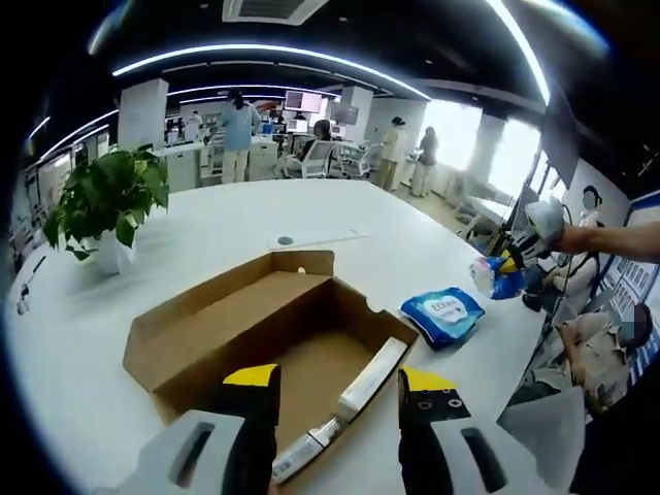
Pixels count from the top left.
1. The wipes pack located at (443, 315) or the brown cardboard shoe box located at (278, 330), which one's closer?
brown cardboard shoe box
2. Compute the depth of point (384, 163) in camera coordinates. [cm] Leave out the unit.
295
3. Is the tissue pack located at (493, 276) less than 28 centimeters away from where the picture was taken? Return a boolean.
False
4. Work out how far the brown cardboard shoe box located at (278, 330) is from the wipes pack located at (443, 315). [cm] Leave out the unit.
29
